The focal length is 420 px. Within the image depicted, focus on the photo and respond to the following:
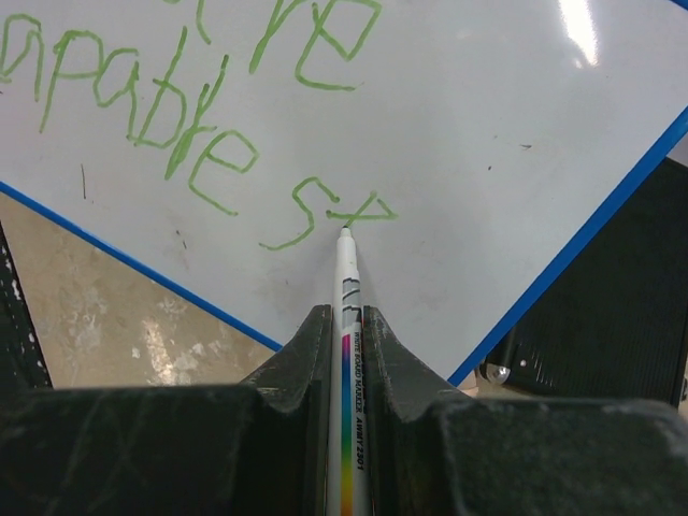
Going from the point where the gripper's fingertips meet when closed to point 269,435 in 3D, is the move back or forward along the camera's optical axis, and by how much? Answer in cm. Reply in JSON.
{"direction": "back", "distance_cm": 11.0}

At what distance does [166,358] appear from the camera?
386mm

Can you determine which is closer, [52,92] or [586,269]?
[52,92]

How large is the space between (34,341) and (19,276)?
0.059 m

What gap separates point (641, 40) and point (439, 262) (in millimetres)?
100

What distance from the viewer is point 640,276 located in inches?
16.96

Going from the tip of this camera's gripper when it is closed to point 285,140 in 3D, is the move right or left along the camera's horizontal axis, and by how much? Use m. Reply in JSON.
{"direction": "left", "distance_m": 0.026}

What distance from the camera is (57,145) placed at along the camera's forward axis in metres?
0.198

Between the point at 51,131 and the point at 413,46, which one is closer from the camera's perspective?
the point at 413,46

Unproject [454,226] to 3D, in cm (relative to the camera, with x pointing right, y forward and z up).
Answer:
(4.1, 16.9, 1.5)

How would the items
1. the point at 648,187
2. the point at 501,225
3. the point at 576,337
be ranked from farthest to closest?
1. the point at 648,187
2. the point at 576,337
3. the point at 501,225

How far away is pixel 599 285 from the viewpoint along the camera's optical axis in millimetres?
420

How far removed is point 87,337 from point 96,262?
0.067 m

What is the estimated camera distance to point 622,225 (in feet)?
1.427

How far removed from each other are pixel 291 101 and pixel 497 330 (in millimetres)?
128

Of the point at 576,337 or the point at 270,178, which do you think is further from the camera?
the point at 576,337

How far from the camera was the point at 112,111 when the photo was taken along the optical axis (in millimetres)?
184

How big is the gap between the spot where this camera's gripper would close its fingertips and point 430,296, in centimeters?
4.9

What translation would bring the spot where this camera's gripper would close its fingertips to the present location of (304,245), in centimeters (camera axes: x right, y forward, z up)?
(-2.0, 4.0, 2.6)

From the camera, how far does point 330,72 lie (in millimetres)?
156

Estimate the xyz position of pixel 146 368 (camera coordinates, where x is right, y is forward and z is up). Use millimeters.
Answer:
(-187, 382, -94)

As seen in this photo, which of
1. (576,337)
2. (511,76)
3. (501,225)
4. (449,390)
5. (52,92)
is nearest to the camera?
(449,390)

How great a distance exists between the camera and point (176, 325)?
392 millimetres

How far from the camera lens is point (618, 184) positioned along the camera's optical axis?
15.0 centimetres

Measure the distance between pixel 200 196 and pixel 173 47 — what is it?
61 millimetres

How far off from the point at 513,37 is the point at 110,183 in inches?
7.22

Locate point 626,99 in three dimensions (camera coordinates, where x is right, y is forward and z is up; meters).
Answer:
(0.091, 0.138, 0.055)
